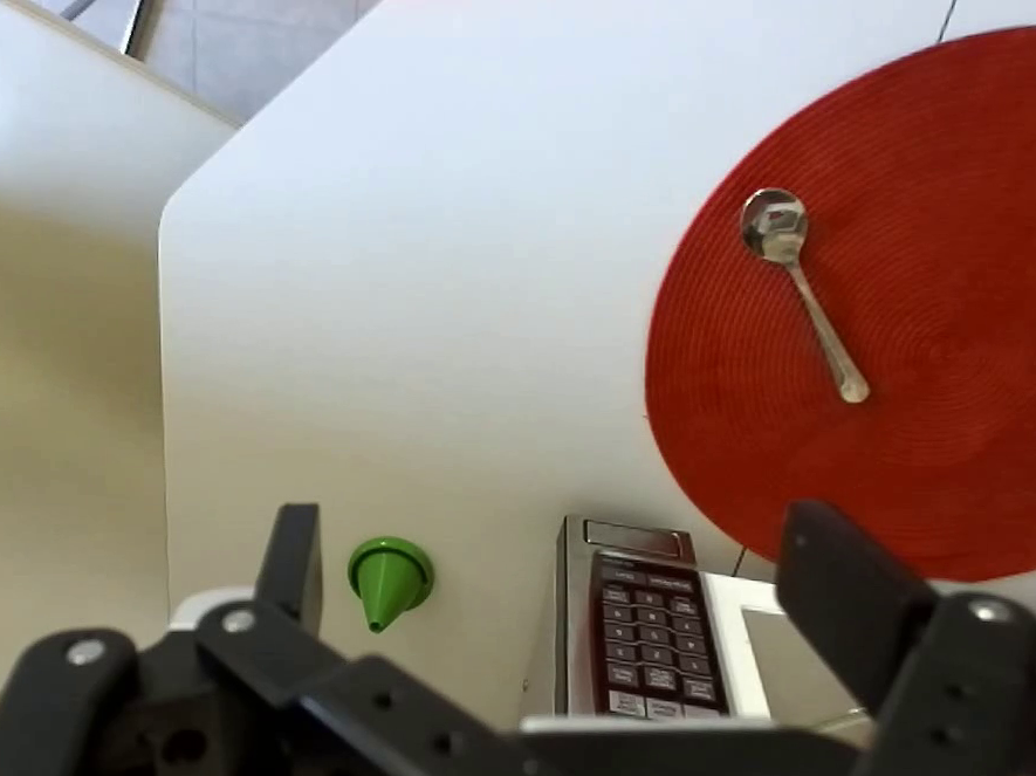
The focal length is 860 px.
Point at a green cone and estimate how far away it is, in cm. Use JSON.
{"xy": [390, 571], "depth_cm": 67.4}
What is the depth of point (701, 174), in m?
0.518
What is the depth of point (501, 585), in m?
0.687
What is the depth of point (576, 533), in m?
0.607
